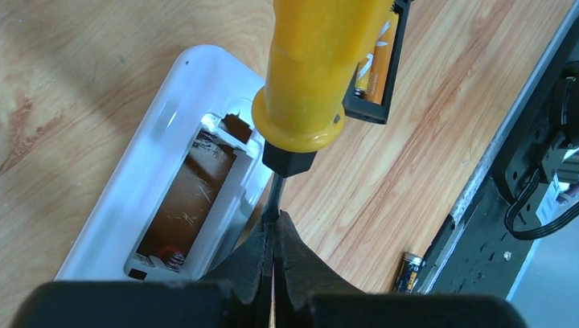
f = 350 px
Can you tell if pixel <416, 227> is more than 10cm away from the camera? yep
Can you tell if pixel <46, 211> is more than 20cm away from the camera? nope
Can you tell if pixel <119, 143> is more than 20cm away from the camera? nope
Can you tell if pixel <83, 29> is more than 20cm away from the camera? nope
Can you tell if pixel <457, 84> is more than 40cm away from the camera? nope
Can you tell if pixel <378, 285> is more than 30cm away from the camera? nope
